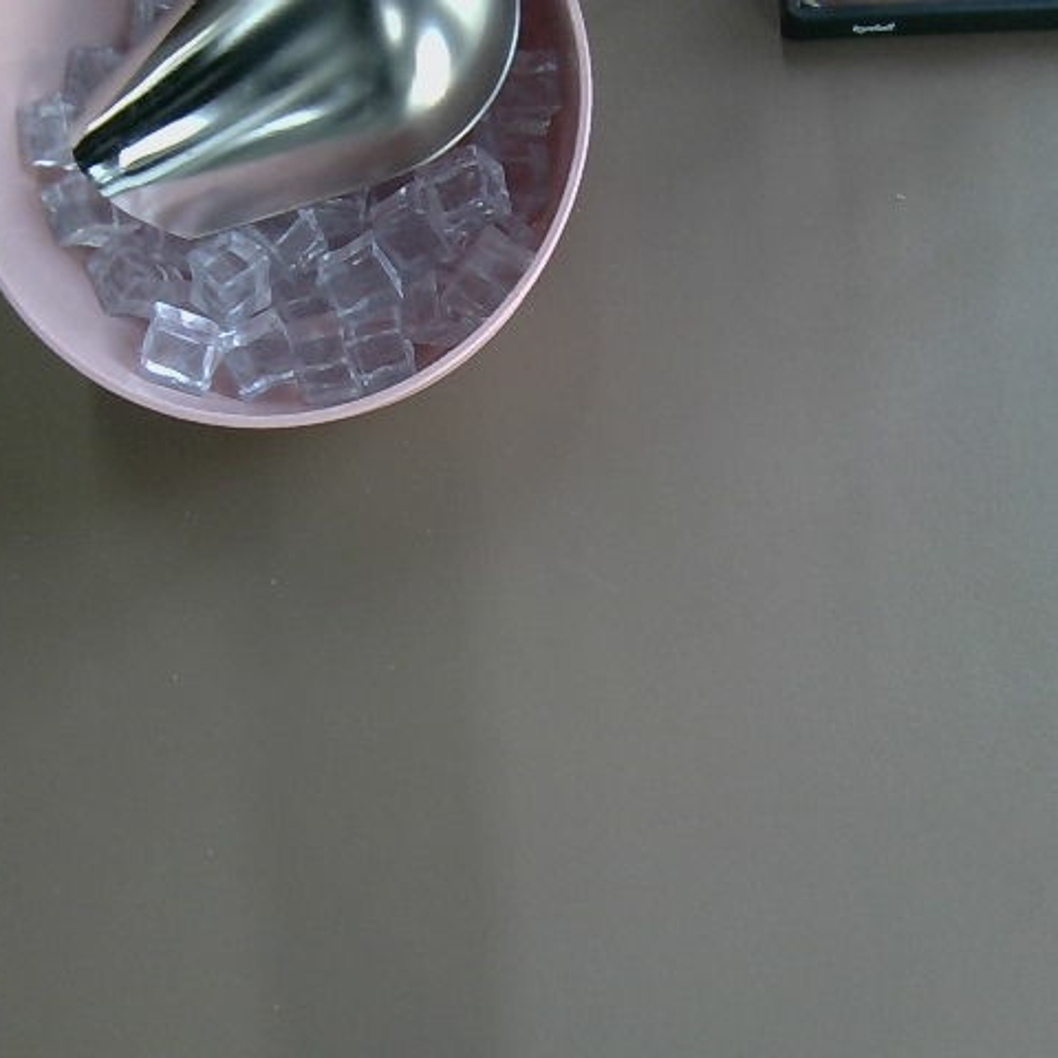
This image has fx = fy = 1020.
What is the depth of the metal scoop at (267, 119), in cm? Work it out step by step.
Actual size: about 13.5 cm
Edges: (82, 119), (477, 119)
Size in pixels = 477 - 82 = 395 px
Depth = focal length * actual size / size in pixels = 1020 * 13.5 / 395 = 34.9 cm
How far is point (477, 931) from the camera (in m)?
0.40
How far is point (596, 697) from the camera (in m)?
0.41
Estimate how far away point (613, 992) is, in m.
0.40
